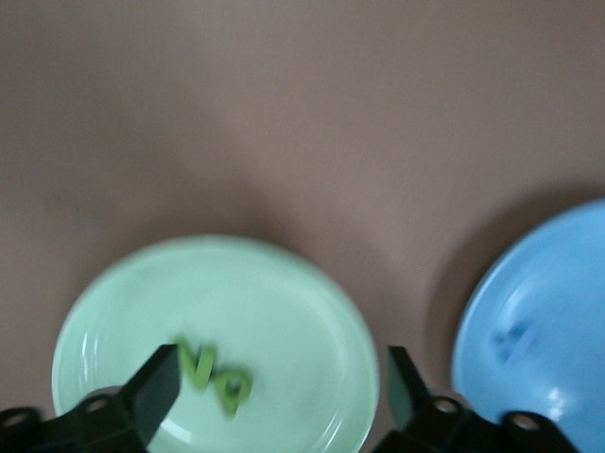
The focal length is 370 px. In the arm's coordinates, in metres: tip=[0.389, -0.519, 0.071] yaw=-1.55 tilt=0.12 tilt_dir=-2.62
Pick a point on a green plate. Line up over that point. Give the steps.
Green plate: pixel (278, 321)
Spot straight below the gripper: (282, 306)
Error right in the picture ≈ -0.003 m
Error up in the picture ≈ -0.011 m
Picture right, in the arm's axes = (cos(yaw), sin(yaw)) = (cos(-1.55), sin(-1.55)) = (0.021, -1.000)
Picture up, in the arm's axes = (-sin(yaw), cos(yaw)) = (1.000, 0.021)
Move = error right * picture right + error up * picture up = -0.003 * (0.021, -1.000) + (-0.011) * (1.000, 0.021) = (-0.011, 0.003) m
New position = tip + move = (0.389, -0.519) + (-0.011, 0.003) = (0.378, -0.516) m
Distance to move = sqrt((-0.011)^2 + 0.003^2) = 0.011 m
Lined up before the move (within 0.02 m)? 0.011 < 0.02, so yes
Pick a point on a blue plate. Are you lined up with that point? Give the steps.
Blue plate: pixel (530, 346)
Spot straight below the gripper: (282, 306)
Error right in the picture ≈ 0.165 m
Error up in the picture ≈ -0.035 m
Picture right, in the arm's axes = (cos(yaw), sin(yaw)) = (cos(-1.55), sin(-1.55)) = (0.021, -1.000)
Picture up, in the arm's axes = (-sin(yaw), cos(yaw)) = (1.000, 0.021)
Move = error right * picture right + error up * picture up = 0.165 * (0.021, -1.000) + (-0.035) * (1.000, 0.021) = (-0.032, -0.166) m
New position = tip + move = (0.389, -0.519) + (-0.032, -0.166) = (0.357, -0.685) m
Distance to move = sqrt((-0.032)^2 + (-0.166)^2) = 0.169 m
Lined up (within 0.02 m)? 0.169 >= 0.02, so no
